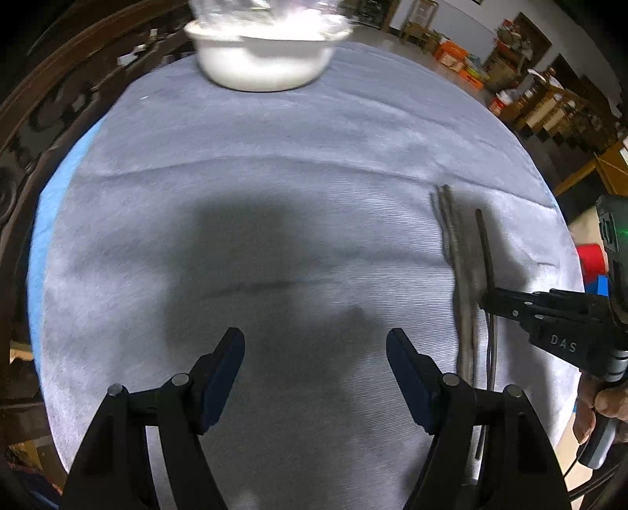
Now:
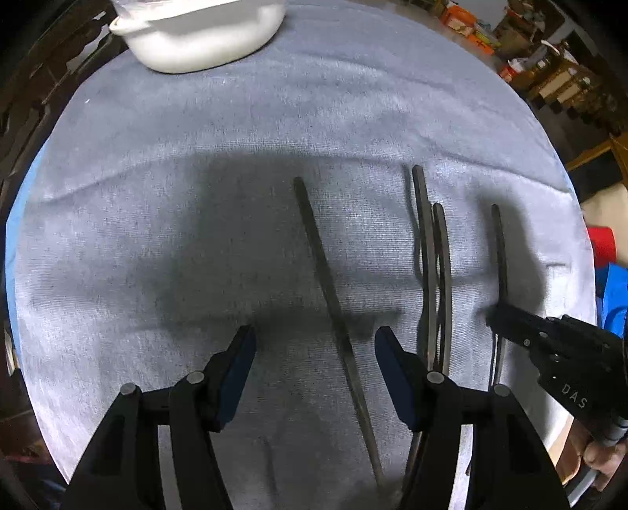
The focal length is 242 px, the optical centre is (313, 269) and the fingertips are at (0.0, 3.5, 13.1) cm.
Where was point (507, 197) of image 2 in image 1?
[502, 210]
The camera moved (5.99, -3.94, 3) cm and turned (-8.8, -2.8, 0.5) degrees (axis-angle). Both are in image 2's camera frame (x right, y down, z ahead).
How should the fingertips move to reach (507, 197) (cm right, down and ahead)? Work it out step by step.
Match in image 1: (502, 210)
Lens distortion: noticeable, but triangulation still works here
With the camera's turn undone = (502, 210) rotated by (8.8, 2.8, -0.5) degrees = (532, 163)
Disparity in y = 163 − 197 = -34 px
Pixels from centre = 163 − 269 = -106 px
Depth = (focal length × move down − pixels from centre × move ahead) ÷ disparity = (242 × (-3.94) − (-106) × 3) ÷ (-34) = (-953.48 − (-318)) ÷ (-34) = -635.48 ÷ (-34) = 18.7 cm
Right of the camera ≈ 20.8 cm
Down from the camera ≈ -7.8 cm
Offset = (right, down, depth) − fingertips = (20.8, -7.8, 18.7) − (0.0, 3.5, 13.1) = (20.8, -11.3, 5.6) cm
Between the fingers? no
